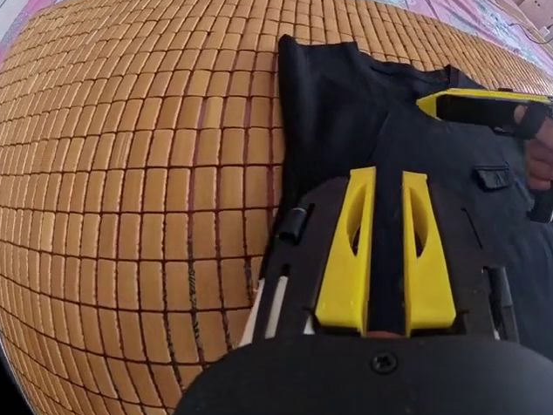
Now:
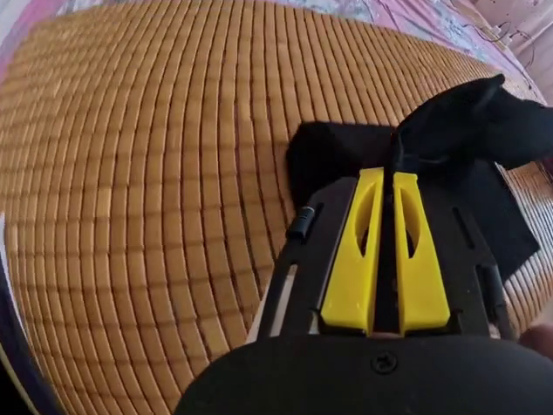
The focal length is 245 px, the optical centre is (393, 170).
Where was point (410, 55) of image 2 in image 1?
[453, 48]
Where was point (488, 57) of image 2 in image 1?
[537, 59]
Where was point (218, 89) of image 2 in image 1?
[188, 79]
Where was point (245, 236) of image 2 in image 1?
[190, 299]
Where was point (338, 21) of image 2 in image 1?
[365, 4]
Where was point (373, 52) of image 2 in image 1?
[407, 41]
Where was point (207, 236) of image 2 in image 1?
[141, 290]
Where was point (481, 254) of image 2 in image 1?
on the gripper
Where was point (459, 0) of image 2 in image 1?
out of view
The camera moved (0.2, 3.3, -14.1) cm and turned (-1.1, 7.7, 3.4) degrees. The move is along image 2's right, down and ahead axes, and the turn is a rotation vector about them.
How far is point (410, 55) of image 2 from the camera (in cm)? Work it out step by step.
Same point in image 1: (453, 48)
Lens distortion: too large to triangulate
Depth by eye ~ 69.5 cm
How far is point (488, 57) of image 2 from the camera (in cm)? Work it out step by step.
Same point in image 1: (537, 59)
Lens distortion: too large to triangulate
Depth by eye ~ 115.0 cm
